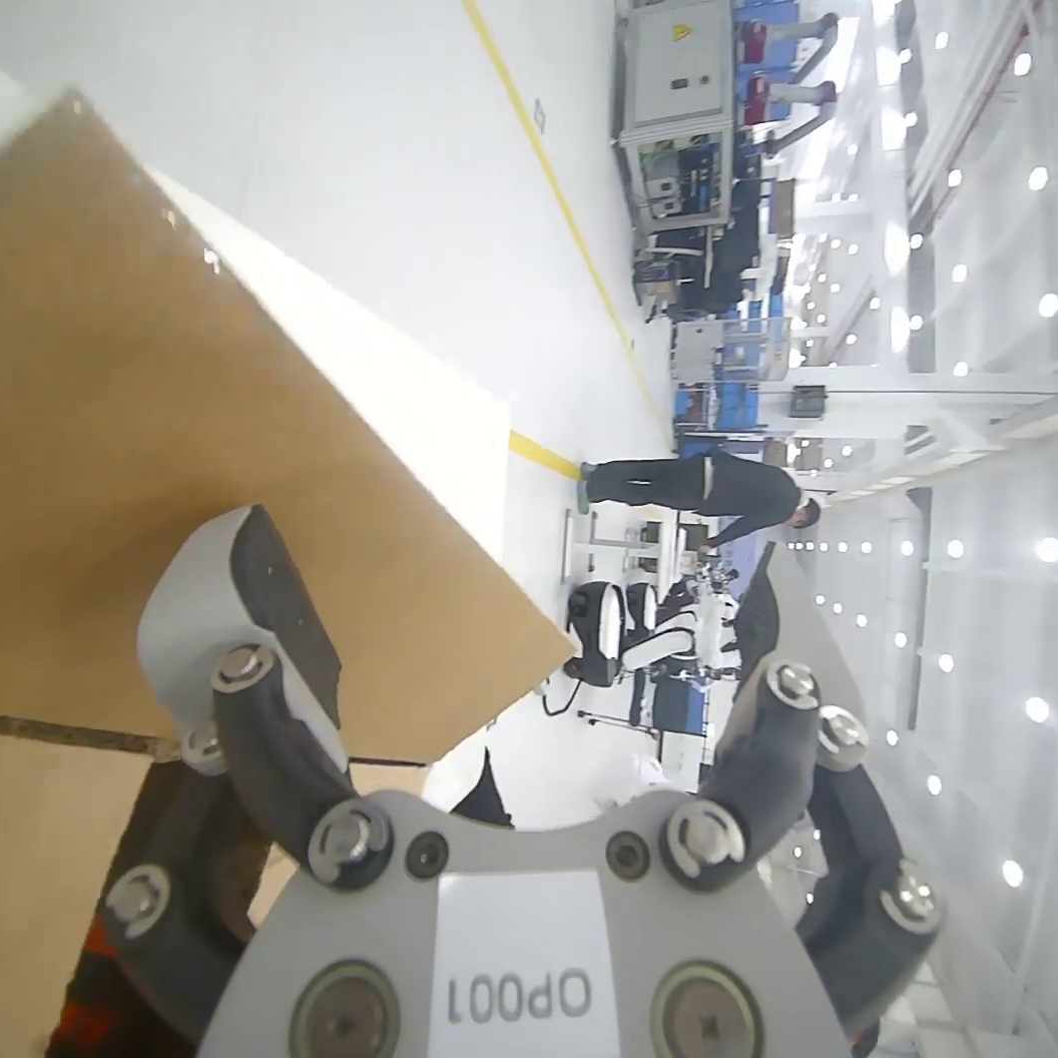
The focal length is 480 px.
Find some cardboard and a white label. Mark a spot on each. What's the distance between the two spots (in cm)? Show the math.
Cardboard: at (116, 395), depth ≈ 7.7 cm
White label: at (521, 946), depth ≈ 5.0 cm
Gap across the image ≈ 9.7 cm
Depth gap = 7.7 - 5.0 = 2.7 cm
Distance = √(gap across the image² + depth gap²) = √(9.7² + 2.7²) = 10.1 cm
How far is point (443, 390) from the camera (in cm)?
58.4
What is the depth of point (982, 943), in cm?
448.2
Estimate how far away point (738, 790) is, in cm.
6.7
